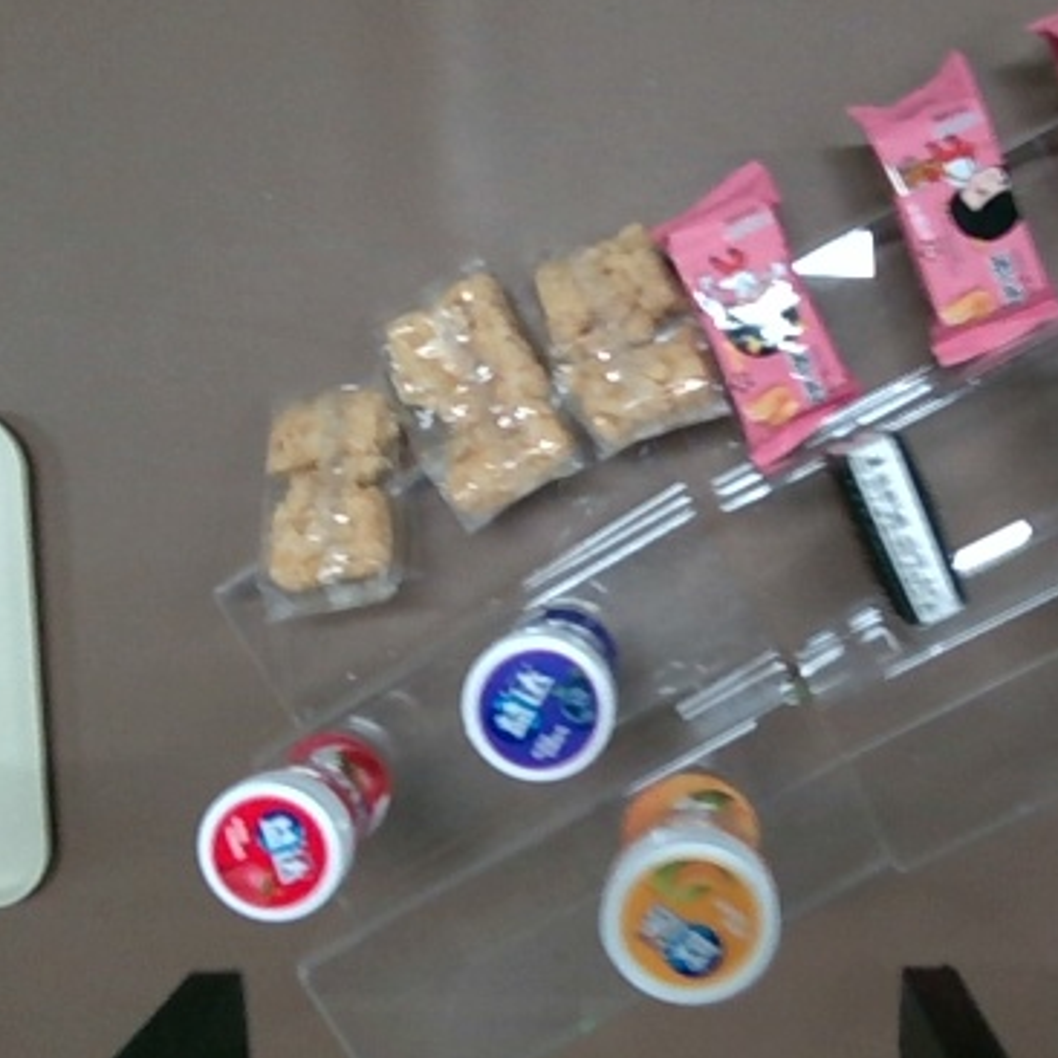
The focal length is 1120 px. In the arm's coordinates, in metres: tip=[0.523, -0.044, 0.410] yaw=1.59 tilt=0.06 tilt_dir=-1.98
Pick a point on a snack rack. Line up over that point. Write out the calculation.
Snack rack: pixel (874, 686)
Going straight down, the gripper lands at: (685, 616)
Error right in the image: about 0.096 m
Error up in the image: about -0.039 m
Image right, in the arm's axes = (cos(yaw), sin(yaw)) = (cos(1.59), sin(1.59)) = (-0.019, 1.000)
Image up, in the arm's axes = (-sin(yaw), cos(yaw)) = (-1.000, -0.019)
Move = error right * image right + error up * image up = 0.096 * (-0.019, 1.000) + (-0.039) * (-1.000, -0.019) = (0.037, 0.097) m
New position = tip + move = (0.523, -0.044) + (0.037, 0.097) = (0.560, 0.053) m
Length of the move = sqrt(0.037^2 + 0.097^2) = 0.104 m
Already lined up (within 0.02 m)? 0.104 >= 0.02, so no
